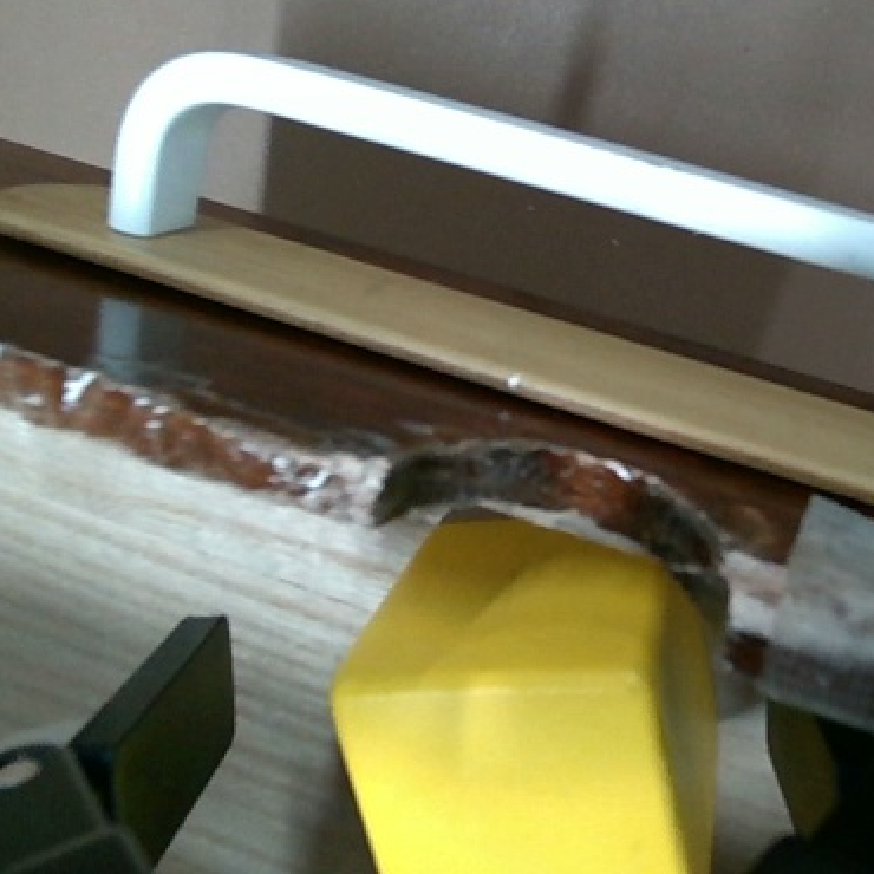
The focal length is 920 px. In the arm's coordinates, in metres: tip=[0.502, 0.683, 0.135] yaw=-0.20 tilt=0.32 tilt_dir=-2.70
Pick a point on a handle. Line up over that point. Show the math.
Handle: at (707, 211)
Going straight down, the gripper lands at: (510, 643)
Error right in the picture ≈ 0.033 m
Error up in the picture ≈ 0.082 m
Picture right, in the arm's axes = (cos(yaw), sin(yaw)) = (cos(-0.20), sin(-0.20)) = (0.980, -0.199)
Picture up, in the arm's axes = (-sin(yaw), cos(yaw)) = (0.199, 0.980)
Move = error right × picture right + error up × picture up = 0.033 × (0.980, -0.199) + 0.082 × (0.199, 0.980) = (0.049, 0.074) m
Target = tip + move = (0.502, 0.683) + (0.049, 0.074) = (0.551, 0.757) m
Distance to move = √(0.049² + 0.074²) = 0.089 m
Lined up to begin with (within 0.02 m)? 0.089 ≥ 0.02, so no
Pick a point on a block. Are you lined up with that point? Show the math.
Block: at (532, 709)
Going straight down, the gripper lands at: (510, 643)
Error right in the picture ≈ 0.013 m
Error up in the picture ≈ 0.014 m, after correcting for the viewing angle (in raw pixels, the point is below the landing spot)
Picture right, in the arm's axes = (cos(yaw), sin(yaw)) = (cos(-0.20), sin(-0.20)) = (0.980, -0.199)
Picture up, in the arm's axes = (-sin(yaw), cos(yaw)) = (0.199, 0.980)
Move = error right × picture right + error up × picture up = 0.013 × (0.980, -0.199) + 0.014 × (0.199, 0.980) = (0.016, 0.011) m
Target = tip + move = (0.502, 0.683) + (0.016, 0.011) = (0.518, 0.694) m
Distance to move = √(0.016² + 0.011²) = 0.019 m
Lined up (within 0.02 m)? 0.019 < 0.02, so yes
